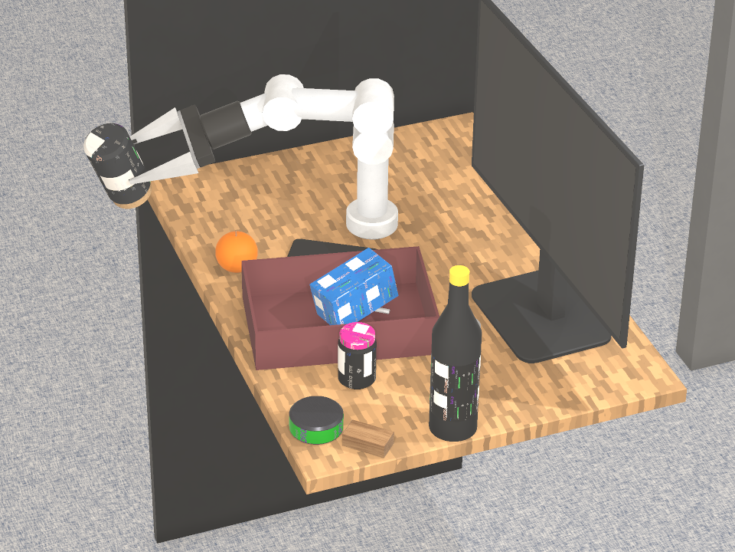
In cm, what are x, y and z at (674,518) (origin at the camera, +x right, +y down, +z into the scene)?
(63.3, 49.9, 485.9)

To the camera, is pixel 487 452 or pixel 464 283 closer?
pixel 464 283

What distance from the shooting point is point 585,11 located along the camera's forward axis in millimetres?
6529

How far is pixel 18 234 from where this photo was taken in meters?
5.643

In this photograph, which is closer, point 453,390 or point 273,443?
point 453,390

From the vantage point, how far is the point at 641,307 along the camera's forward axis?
5.438 metres

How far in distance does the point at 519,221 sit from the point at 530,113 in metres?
0.223

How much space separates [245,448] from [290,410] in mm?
1056

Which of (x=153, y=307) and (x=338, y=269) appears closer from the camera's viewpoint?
(x=338, y=269)

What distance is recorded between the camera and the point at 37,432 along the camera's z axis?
16.589ft

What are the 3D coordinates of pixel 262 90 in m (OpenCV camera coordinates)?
(-0.188, -0.333, 4.247)

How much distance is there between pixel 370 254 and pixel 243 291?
0.726 ft

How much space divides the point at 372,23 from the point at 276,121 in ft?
1.040

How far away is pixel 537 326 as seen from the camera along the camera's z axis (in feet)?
12.794

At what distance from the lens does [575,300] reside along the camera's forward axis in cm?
395.9

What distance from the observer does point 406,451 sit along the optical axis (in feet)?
11.997

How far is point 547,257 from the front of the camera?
3.843 metres
